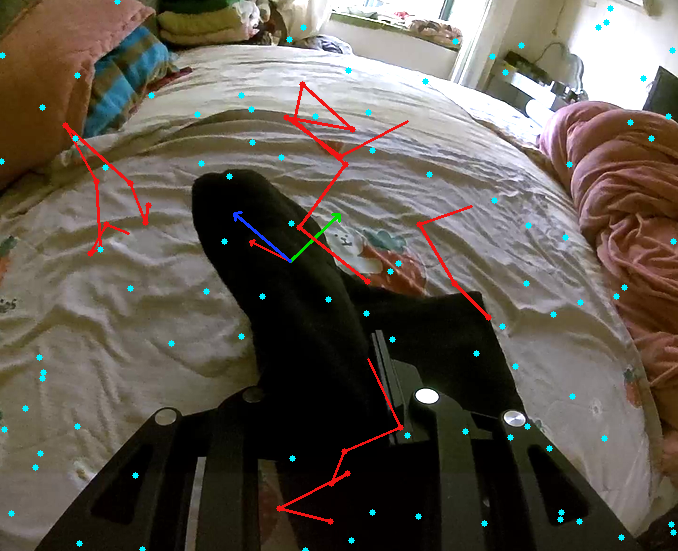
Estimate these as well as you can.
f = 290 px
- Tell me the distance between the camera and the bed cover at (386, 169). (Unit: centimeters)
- 45.9 centimeters
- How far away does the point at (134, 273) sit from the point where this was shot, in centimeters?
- 25.7 centimeters
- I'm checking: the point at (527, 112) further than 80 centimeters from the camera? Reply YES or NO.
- YES
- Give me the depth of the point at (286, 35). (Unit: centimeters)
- 164.0 centimeters
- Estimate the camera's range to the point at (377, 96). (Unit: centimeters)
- 77.2 centimeters
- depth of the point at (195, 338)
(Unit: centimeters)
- 24.0 centimeters
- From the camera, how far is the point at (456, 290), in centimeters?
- 33.6 centimeters
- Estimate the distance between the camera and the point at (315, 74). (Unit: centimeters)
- 83.2 centimeters
